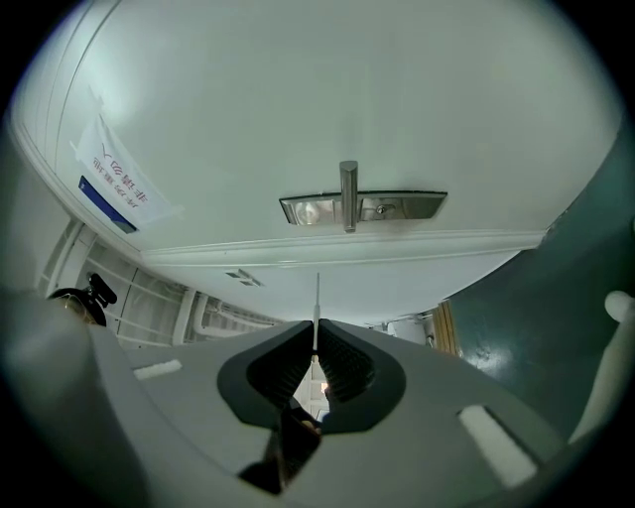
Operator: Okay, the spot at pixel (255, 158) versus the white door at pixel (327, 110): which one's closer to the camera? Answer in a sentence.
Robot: Of the spot at pixel (255, 158) and the white door at pixel (327, 110), the shallower in depth is the white door at pixel (327, 110).
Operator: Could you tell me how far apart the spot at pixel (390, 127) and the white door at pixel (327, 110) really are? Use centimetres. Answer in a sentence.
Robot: From the spot at pixel (390, 127) to the white door at pixel (327, 110) it is 7.4 cm.
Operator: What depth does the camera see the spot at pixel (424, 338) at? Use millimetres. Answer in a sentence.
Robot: In this image, the depth of the spot at pixel (424, 338) is roughly 1769 mm.
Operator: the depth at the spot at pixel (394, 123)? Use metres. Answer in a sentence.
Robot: The range from the camera to the spot at pixel (394, 123) is 0.131 m.
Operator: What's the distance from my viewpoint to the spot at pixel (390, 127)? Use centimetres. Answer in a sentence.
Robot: The spot at pixel (390, 127) is at a depth of 13.6 cm.
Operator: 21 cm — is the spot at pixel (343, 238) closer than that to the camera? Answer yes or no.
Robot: No
